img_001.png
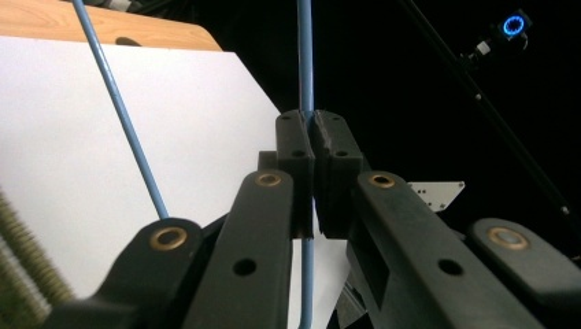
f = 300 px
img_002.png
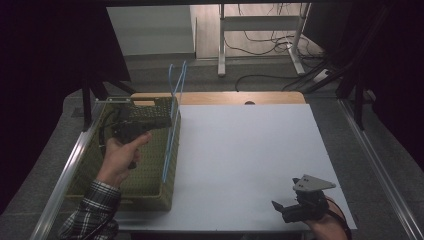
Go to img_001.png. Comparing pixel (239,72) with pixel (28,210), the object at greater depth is pixel (239,72).
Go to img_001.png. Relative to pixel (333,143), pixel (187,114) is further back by 35.4 cm.
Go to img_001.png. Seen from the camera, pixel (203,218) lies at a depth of 36.1 cm.
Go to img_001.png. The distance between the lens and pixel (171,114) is 42.4 cm.
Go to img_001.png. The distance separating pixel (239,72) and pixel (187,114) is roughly 24.1 cm.
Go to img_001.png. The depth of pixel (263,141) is 55.6 cm.
